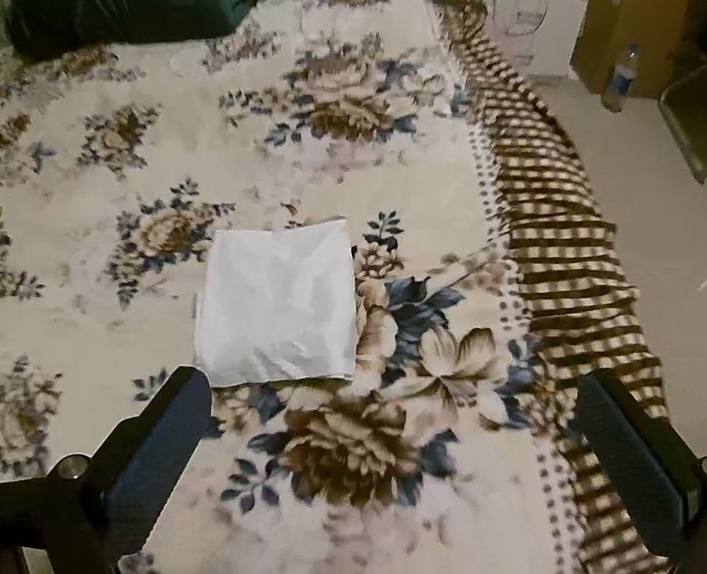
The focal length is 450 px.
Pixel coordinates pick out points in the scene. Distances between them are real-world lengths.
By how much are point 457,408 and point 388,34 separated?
795 mm

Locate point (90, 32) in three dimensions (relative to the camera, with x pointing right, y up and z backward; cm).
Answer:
(-71.5, 63.9, -88.6)

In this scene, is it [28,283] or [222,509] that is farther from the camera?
[28,283]

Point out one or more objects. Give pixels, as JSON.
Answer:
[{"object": "water bottle", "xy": [622, 76]}]

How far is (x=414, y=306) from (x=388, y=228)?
0.121 m

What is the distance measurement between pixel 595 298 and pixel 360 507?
1.192ft

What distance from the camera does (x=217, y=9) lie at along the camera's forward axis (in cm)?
89.0

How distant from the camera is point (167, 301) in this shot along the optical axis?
0.530 metres

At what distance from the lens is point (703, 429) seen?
0.818 m

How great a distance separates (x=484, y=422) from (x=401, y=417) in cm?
8.5

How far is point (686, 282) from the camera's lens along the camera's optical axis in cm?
104.9

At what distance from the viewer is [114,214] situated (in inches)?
24.09

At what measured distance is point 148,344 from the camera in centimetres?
49.9

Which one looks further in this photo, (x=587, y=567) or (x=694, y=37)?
(x=694, y=37)

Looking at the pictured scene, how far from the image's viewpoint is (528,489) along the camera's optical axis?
1.287 ft

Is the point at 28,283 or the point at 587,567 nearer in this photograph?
the point at 587,567

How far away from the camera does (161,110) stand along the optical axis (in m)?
0.748

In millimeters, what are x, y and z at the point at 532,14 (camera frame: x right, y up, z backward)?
(586, 907, -1205)
